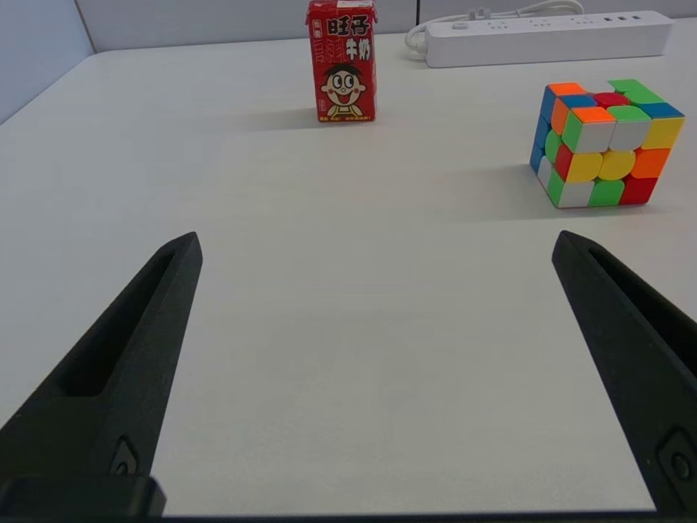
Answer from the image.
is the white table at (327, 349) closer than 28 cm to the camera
Yep.
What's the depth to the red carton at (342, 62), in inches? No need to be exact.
14
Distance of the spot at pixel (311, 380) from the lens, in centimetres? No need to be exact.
20
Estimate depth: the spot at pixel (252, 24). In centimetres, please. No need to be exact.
57
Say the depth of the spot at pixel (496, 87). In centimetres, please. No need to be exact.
43
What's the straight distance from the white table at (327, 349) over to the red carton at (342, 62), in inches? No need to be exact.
10
